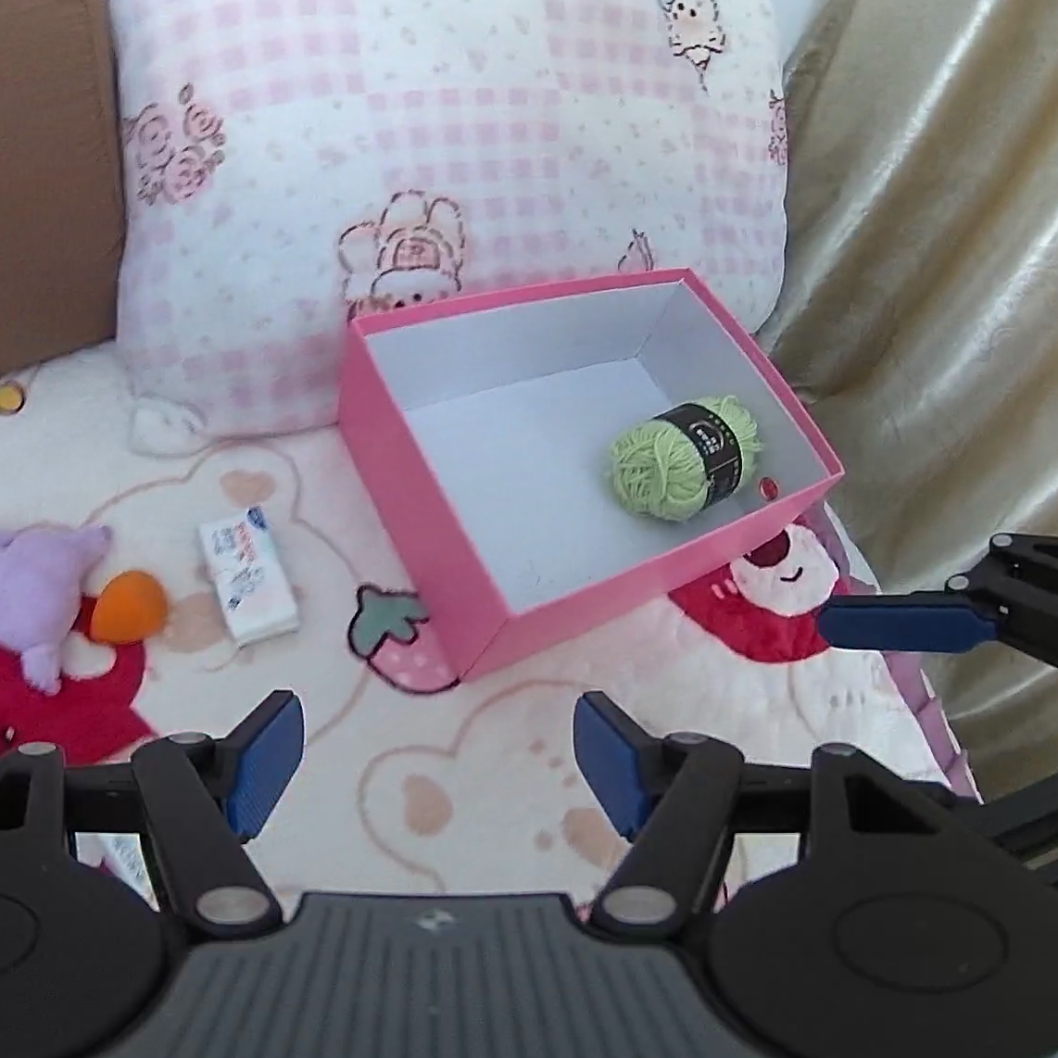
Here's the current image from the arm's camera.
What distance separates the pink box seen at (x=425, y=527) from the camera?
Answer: approx. 38.9 cm
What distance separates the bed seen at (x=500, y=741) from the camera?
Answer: approx. 40.4 cm
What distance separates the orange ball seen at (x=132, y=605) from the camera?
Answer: approx. 37.7 cm
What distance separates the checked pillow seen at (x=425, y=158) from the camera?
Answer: approx. 42.5 cm
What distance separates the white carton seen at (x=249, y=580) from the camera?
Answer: approx. 40.9 cm
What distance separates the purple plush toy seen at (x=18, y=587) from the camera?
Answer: approx. 35.3 cm
